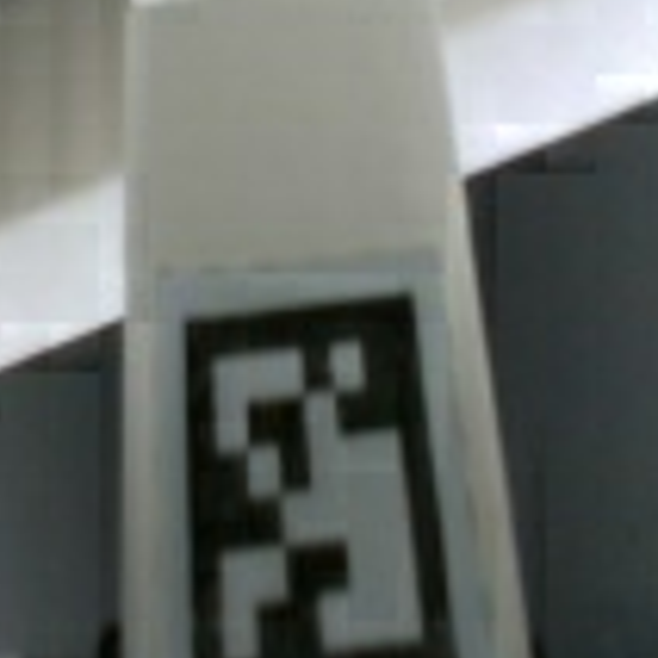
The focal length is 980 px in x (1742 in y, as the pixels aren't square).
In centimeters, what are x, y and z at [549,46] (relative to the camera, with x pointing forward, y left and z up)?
(14.5, -3.2, 2.3)

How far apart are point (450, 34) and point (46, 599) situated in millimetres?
179

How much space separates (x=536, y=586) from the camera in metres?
0.31

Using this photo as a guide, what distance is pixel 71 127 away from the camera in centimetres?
15.3

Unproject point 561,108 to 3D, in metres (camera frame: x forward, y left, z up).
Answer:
(0.152, -0.035, 0.019)

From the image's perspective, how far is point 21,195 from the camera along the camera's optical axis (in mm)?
150

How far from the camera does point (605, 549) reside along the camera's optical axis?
306 millimetres

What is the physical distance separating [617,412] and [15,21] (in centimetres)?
17.1

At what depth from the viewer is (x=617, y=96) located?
15.1cm

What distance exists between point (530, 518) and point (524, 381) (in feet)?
0.15

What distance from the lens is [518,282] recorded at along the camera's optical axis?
0.753ft

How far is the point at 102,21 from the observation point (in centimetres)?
15.7

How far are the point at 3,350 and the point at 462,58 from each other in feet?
0.27

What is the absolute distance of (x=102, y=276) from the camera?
0.16 metres

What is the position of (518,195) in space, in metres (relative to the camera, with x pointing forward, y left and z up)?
(0.214, -0.041, 0.016)

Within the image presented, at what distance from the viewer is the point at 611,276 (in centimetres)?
23.4

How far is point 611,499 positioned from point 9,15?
7.67 inches
